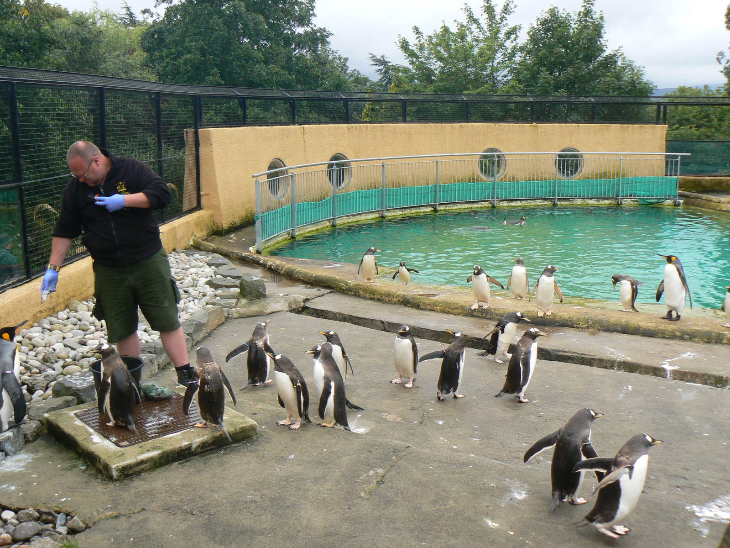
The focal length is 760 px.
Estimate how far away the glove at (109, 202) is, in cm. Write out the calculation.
Edge pixels: (95, 204), (124, 201)
Actual size ≈ 19.3 cm
Apparent size = √((124 - 95)² + (204 - 201)²) = 29 px
Distance from the camera = focal length · actual size / apparent size = 760 · 19.3 / 29 = 505.8 cm
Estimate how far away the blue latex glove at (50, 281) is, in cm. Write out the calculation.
Edge pixels: (48, 268), (42, 294)
Actual size ≈ 17.1 cm
Apparent size = √((48 - 42)² + (294 - 268)²) = 27 px
Distance from the camera = focal length · actual size / apparent size = 760 · 17.1 / 27 = 481.3 cm
